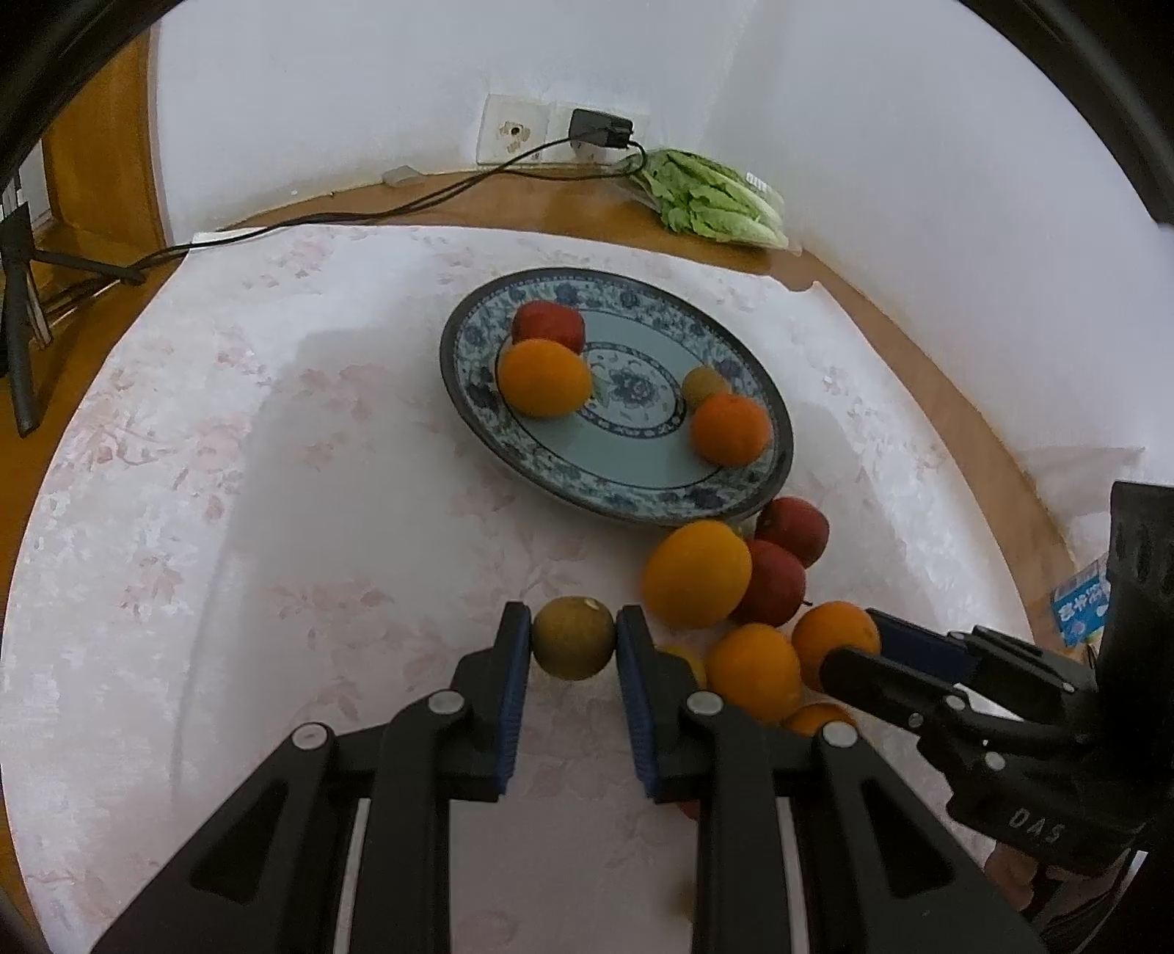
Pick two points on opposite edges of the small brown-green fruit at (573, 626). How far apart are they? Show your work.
True span: about 2.3 cm
Edges: (573, 596), (573, 681)
Span in the image = 681 - 596 = 85 px
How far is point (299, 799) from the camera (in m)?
0.049
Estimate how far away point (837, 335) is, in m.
0.340
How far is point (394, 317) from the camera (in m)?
0.213
